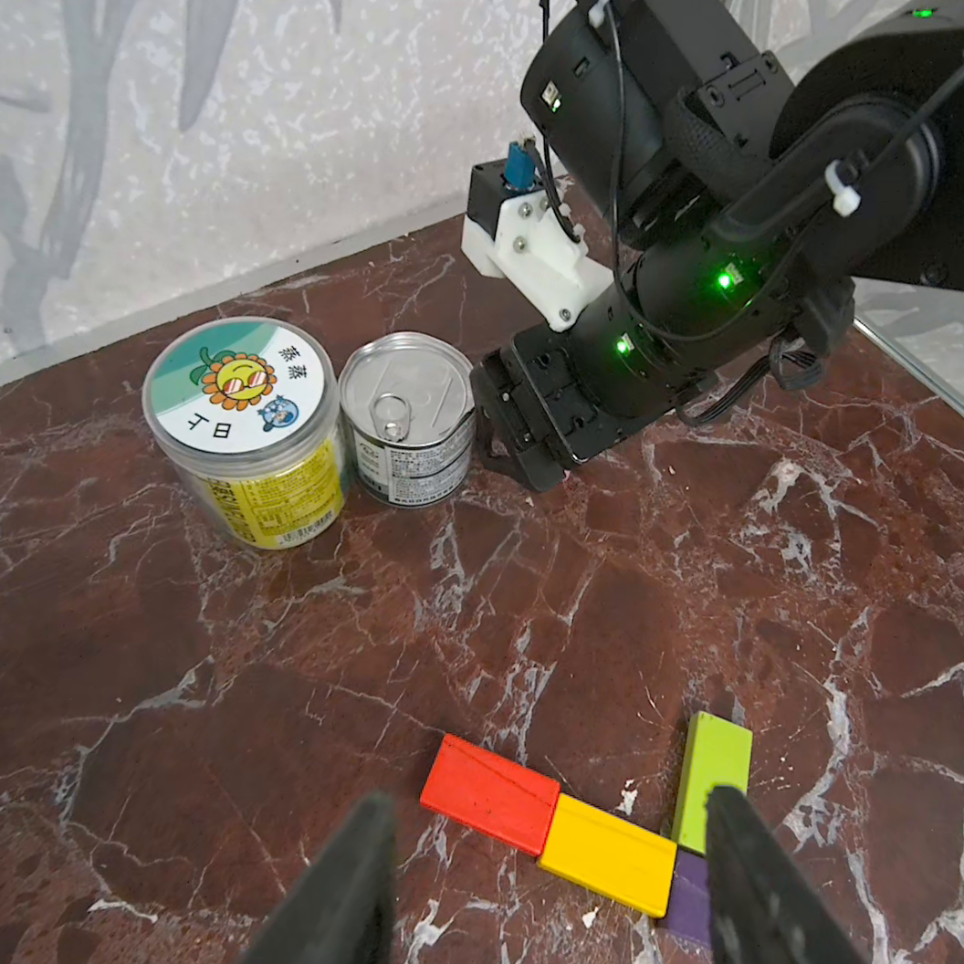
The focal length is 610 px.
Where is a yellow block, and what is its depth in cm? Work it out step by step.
Pixel: (600, 853)
Edge pixels: (549, 830), (671, 882)
Size in pixels = sqrt((671 - 549)**2 + (882 - 830)**2) = 133 px
Real size ~ 5.9 cm
Distance from the camera = focal length * real size / size in pixels = 610 * 5.9 / 133 = 27.1 cm
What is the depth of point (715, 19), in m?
0.20
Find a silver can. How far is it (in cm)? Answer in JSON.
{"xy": [405, 373], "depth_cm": 34.4}
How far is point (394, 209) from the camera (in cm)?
52.6
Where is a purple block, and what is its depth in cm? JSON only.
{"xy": [686, 917], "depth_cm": 27.3}
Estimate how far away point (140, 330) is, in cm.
40.6
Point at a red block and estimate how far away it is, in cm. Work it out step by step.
Pixel: (485, 791)
Edge pixels: (431, 768), (551, 820)
Size in pixels = sqrt((551 - 431)**2 + (820 - 768)**2) = 131 px
Real size ~ 6.0 cm
Distance from the camera = focal length * real size / size in pixels = 610 * 6.0 / 131 = 27.9 cm
